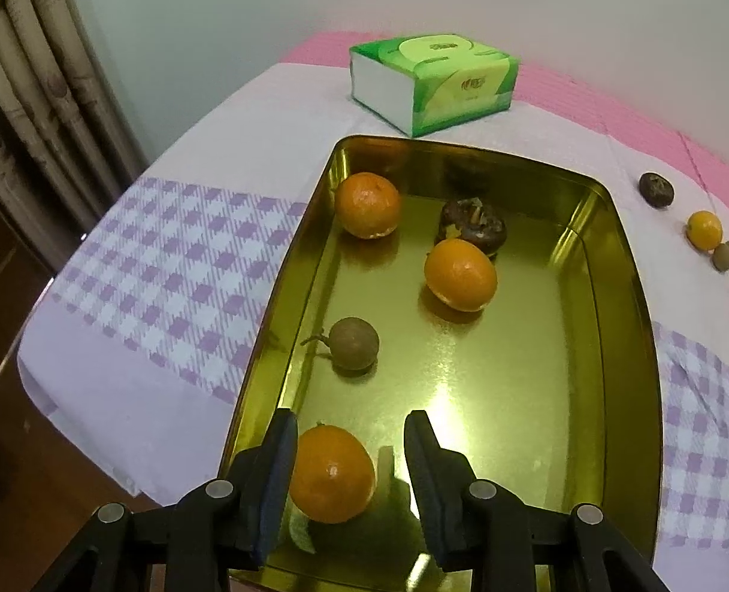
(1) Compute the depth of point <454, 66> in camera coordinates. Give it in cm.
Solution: approximately 25.9 centimeters
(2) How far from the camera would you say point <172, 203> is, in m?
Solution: approximately 0.261 meters
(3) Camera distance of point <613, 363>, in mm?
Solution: approximately 169 millimeters
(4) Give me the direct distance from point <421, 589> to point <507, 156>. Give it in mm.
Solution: approximately 239 millimeters
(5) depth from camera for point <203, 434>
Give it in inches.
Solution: approximately 6.6 inches
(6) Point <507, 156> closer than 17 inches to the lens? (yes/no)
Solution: yes
